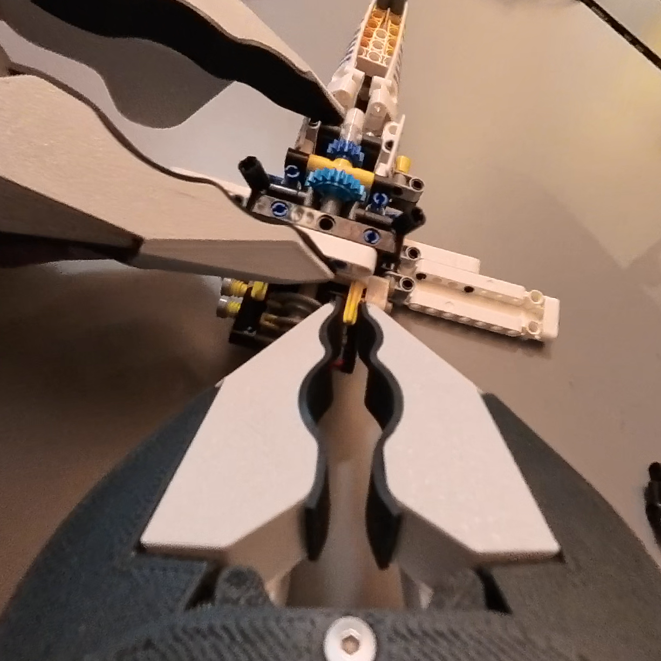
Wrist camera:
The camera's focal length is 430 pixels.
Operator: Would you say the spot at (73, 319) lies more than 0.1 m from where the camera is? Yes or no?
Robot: Yes
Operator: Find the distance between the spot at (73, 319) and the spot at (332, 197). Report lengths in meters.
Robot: 0.111
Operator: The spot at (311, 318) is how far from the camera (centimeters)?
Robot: 12.2
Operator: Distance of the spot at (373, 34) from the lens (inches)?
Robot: 8.1
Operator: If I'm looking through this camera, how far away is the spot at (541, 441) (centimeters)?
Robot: 7.9
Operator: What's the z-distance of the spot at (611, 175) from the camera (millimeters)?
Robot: 281
